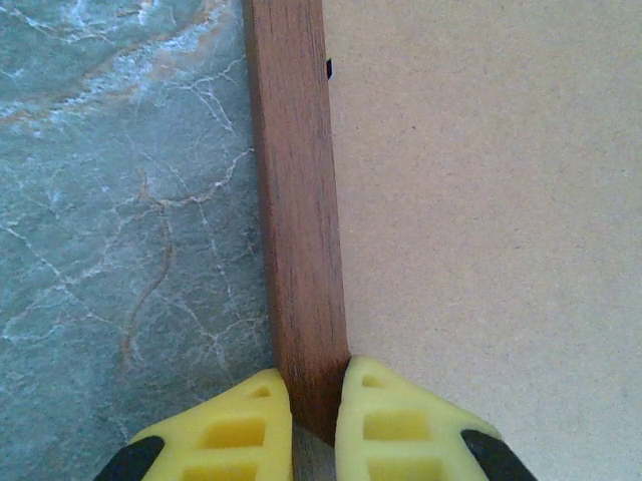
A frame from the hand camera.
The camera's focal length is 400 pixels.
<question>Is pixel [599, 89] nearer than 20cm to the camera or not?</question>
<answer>Yes.</answer>
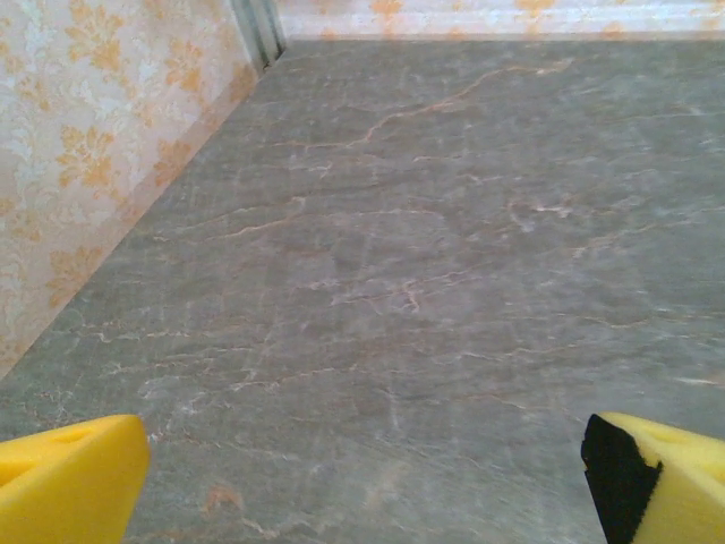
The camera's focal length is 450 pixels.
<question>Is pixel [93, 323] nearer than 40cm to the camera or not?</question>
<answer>Yes.</answer>
